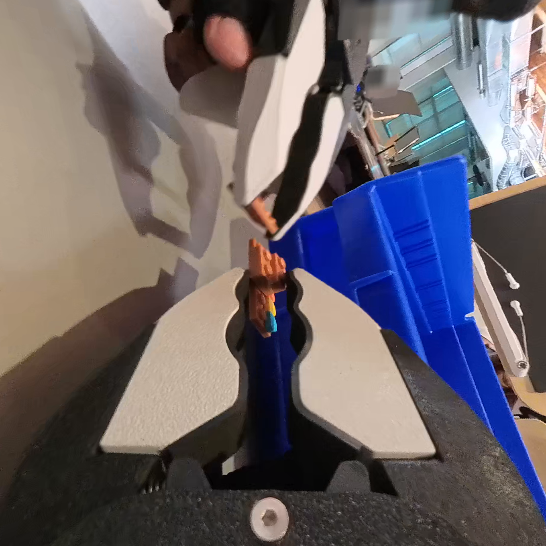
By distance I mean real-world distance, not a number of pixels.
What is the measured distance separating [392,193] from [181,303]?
0.507 feet

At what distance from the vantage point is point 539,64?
16.581ft

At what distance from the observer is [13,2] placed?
15.8cm

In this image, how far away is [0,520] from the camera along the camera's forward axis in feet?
0.162

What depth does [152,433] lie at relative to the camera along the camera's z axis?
6.3 centimetres

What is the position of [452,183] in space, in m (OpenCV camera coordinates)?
(0.110, -0.054, 0.204)

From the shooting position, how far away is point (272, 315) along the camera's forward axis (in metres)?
0.143

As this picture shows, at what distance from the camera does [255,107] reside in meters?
0.132

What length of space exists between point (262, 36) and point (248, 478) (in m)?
0.199

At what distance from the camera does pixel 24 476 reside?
5.5 cm

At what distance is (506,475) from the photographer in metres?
0.058

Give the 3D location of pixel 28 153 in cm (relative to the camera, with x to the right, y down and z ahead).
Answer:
(-9.9, -4.8, 13.4)

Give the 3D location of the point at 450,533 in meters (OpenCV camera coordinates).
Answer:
(0.027, 0.040, 0.047)

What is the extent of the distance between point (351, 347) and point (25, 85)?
0.174 metres

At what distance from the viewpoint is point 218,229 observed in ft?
0.760
